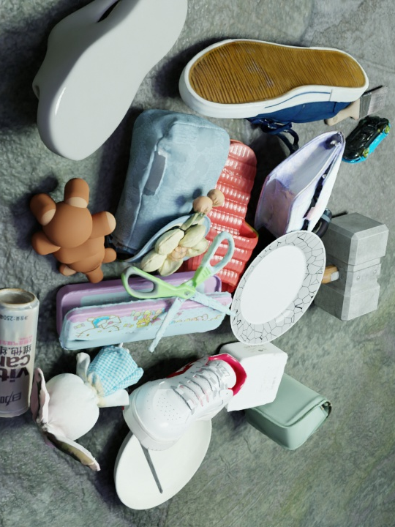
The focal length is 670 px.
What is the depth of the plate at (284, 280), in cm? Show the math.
Edges: (315, 234), (238, 341)
Physical span across the view ~ 19.3 cm
Span in pixels = sqrt((315 - 238)**2 + (341 - 234)**2) = 132 px
Distance from the camera = focal length * physical span / span in pixels = 670 * 19.3 / 132 = 98.0 cm
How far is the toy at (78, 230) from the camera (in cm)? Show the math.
Edges: (72, 178), (72, 274)
Physical span across the view ~ 10.8 cm
Span in pixels = 274 - 178 = 96 px
Distance from the camera = focal length * physical span / span in pixels = 670 * 10.8 / 96 = 75.4 cm
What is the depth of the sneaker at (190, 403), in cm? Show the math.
Edges: (132, 433), (237, 360)
Physical span across the view ~ 17.2 cm
Span in pixels = sqrt((237 - 132)**2 + (433 - 360)**2) = 128 px
Distance from the camera = focal length * physical span / span in pixels = 670 * 17.2 / 128 = 90.0 cm
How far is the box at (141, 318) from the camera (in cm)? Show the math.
Edges: (56, 318), (231, 299)
Physical span across the view ~ 21.7 cm
Span in pixels = sqrt((231 - 56)**2 + (318 - 299)**2) = 176 px
Distance from the camera = focal length * physical span / span in pixels = 670 * 21.7 / 176 = 82.6 cm
